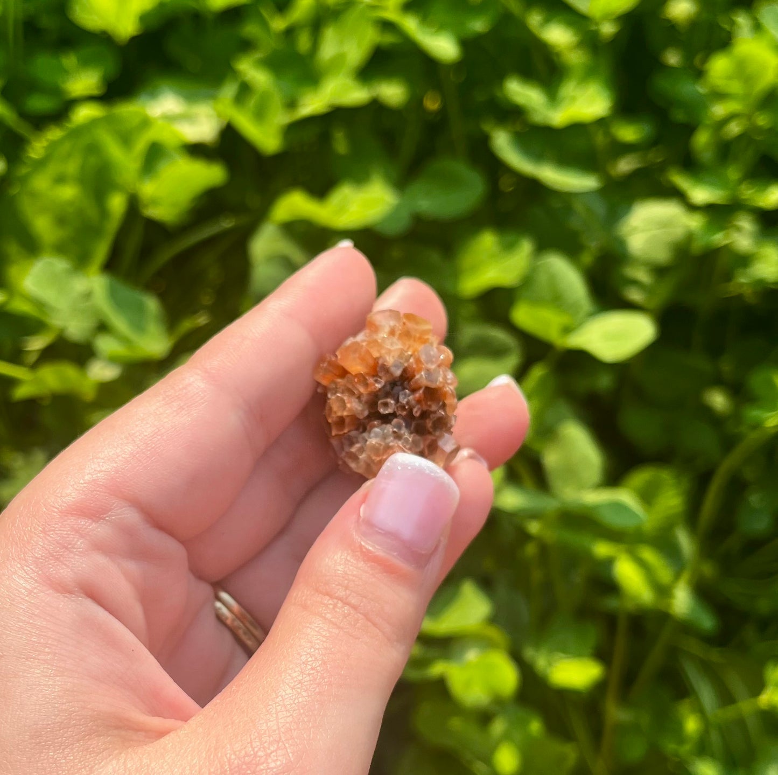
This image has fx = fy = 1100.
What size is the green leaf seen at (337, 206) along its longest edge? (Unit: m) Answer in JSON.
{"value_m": 0.036}

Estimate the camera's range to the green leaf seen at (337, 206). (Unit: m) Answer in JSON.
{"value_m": 0.313}

